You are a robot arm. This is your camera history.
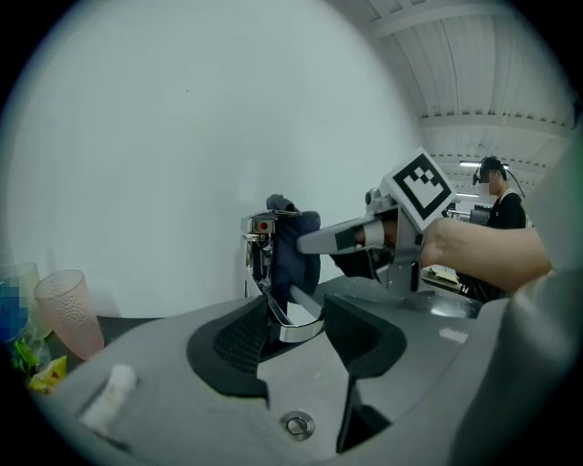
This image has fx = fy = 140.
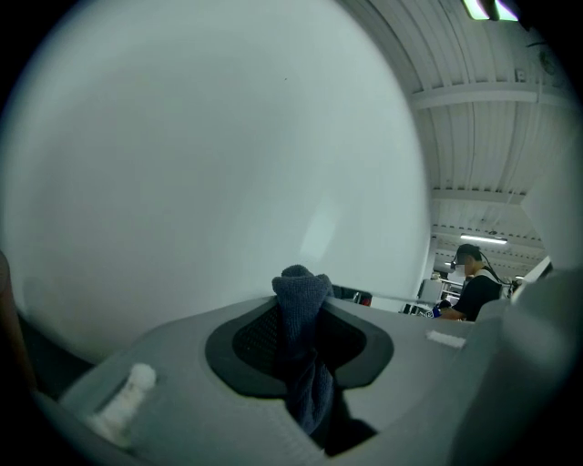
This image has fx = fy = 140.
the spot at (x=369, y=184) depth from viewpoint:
24.5 centimeters
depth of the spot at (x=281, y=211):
13.6 centimeters
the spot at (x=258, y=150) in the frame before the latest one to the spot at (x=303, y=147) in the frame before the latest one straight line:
11.1 centimeters
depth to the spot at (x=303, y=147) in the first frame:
27.9 centimeters
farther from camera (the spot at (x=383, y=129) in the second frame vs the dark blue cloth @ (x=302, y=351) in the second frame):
The spot at (x=383, y=129) in the second frame
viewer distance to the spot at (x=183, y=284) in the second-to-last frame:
18.4 centimeters
